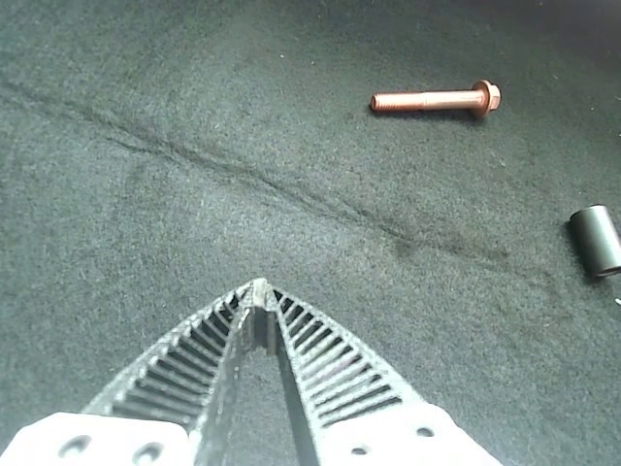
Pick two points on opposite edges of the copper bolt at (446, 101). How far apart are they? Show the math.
Real span ≈ 6.8 cm
Endpoints: (375, 111), (500, 95)
Span in the image = sqrt((500 - 375)^2 + (111 - 95)^2) = 126 px
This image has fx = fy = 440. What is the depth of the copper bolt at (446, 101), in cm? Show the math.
Distance from the camera = focal length * real span / span in the image = 440 * 6.8 / 126 = 23.7 cm
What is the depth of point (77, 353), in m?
0.153
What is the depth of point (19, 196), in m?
0.170
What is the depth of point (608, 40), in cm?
31.5
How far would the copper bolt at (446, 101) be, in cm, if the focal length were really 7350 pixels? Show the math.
Distance from the camera = focal length * real span / span in the image = 7350 * 6.8 / 126 = 396.7 cm
